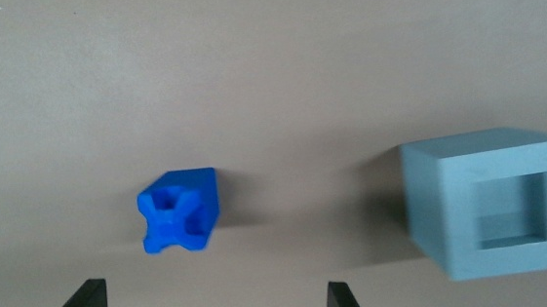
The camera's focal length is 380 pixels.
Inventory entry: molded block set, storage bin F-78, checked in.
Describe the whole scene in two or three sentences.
A small, bright blue block with a notched, hollowed face sits on a plain grayish surface. To its right is a larger pale blue-gray block with a rectangular recess, cut off by the edge of the photo. Two dark tips, likely the gripper's fingers, show at the bottom edge.
Give me the range from the camera to the light-gray recessed base block located at 482,206. Give it in cm.
The light-gray recessed base block located at 482,206 sits about 26.8 cm away.
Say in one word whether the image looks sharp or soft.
Soft
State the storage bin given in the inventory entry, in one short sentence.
The storage bin is F-78.
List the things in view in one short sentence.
There is a small blue notched block, a larger pale blue-gray recessed block, and two dark gripper tips on a plain surface.
How far is the light-gray recessed base block located at 482,206 laterally from where the fingertips are (cm)?
17.8 cm right, roughly.
